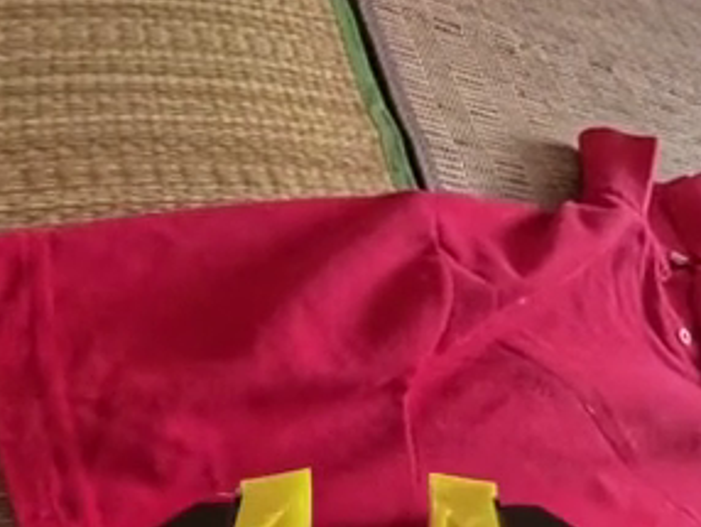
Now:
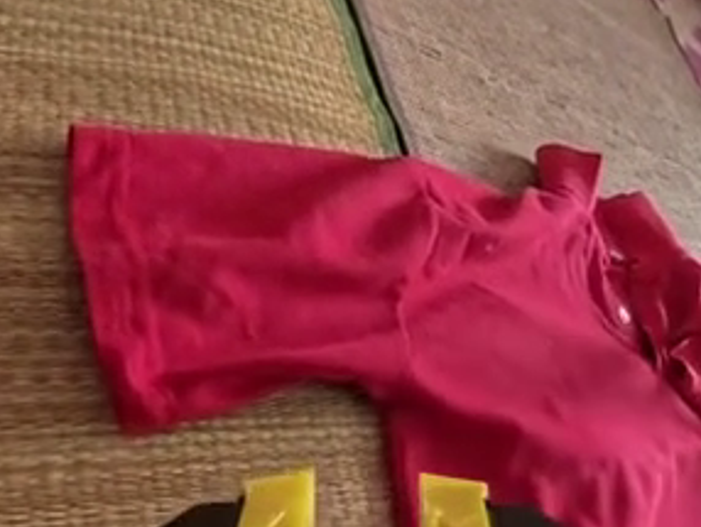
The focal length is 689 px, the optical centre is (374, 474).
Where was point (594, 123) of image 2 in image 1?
[646, 84]
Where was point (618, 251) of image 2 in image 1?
[680, 251]
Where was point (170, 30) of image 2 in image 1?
[113, 63]
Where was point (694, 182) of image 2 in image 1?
out of view
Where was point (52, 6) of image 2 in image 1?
out of view
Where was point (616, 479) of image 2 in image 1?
out of view
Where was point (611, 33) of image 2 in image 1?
out of view
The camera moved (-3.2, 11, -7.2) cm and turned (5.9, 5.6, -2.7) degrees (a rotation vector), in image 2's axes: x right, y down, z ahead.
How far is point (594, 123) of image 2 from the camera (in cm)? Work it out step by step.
Match in image 1: (646, 84)
Lens distortion: too large to triangulate
Estimated depth ≈ 84.4 cm
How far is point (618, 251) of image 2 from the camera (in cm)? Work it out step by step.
Match in image 1: (680, 251)
Lens distortion: too large to triangulate
Estimated depth ≈ 71.2 cm
